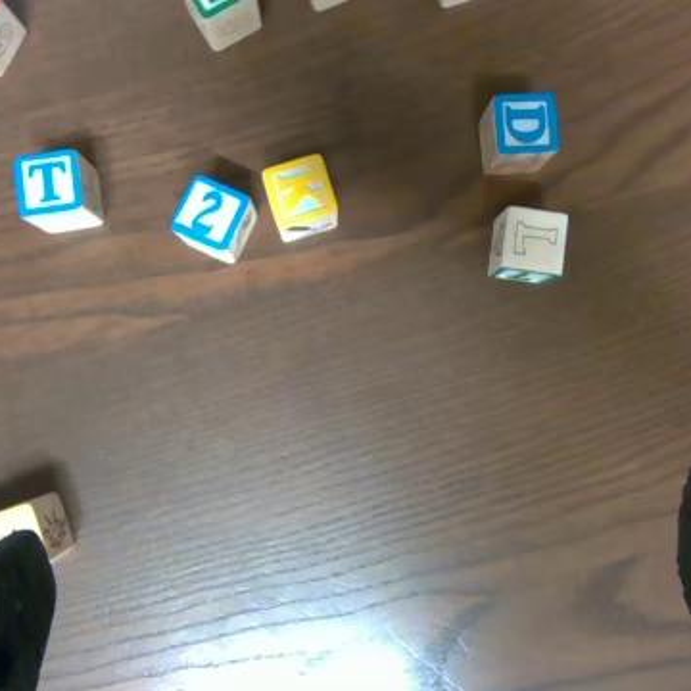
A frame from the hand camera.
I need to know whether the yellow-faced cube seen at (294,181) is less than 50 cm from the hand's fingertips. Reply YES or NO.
YES
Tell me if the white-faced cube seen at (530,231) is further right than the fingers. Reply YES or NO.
YES
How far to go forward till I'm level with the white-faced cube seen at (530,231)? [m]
0.225 m
